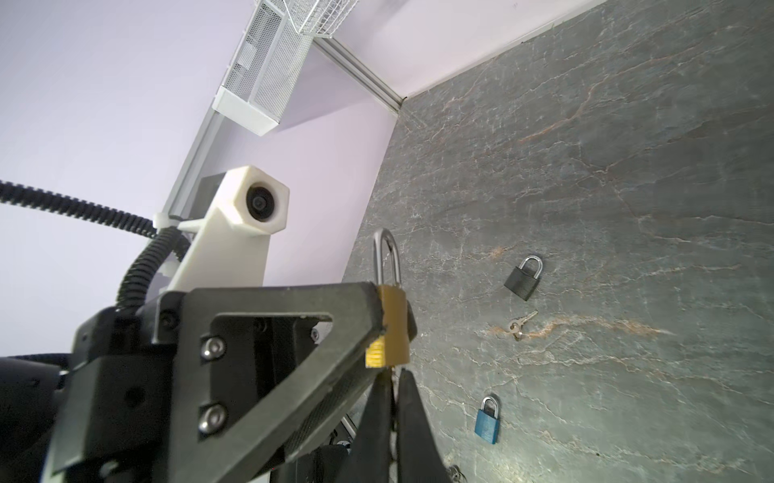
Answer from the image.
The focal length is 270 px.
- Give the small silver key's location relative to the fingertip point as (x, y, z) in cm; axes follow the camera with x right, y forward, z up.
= [15.5, 23.2, -5.7]
